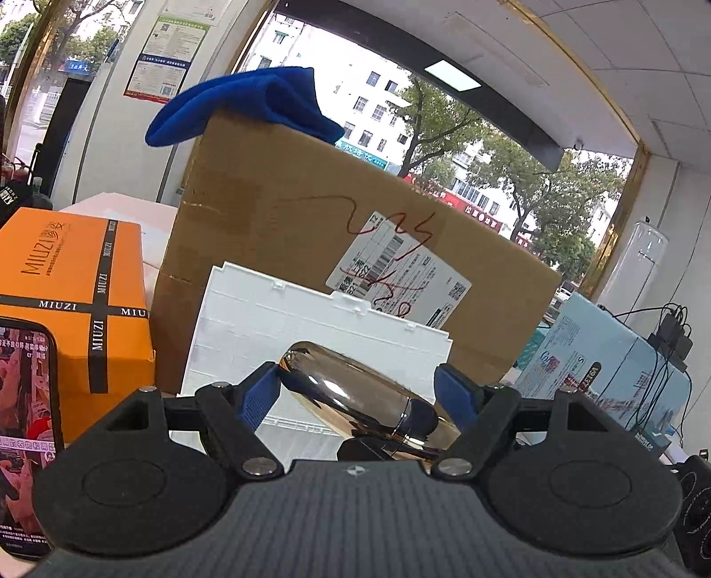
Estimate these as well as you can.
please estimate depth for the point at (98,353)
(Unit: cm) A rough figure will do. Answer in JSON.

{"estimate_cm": 18}

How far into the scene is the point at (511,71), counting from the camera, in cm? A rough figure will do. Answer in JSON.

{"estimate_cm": 257}

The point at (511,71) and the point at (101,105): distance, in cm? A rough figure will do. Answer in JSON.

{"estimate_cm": 344}

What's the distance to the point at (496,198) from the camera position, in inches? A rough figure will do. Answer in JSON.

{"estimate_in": 156}

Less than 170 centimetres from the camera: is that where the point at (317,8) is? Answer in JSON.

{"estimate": false}

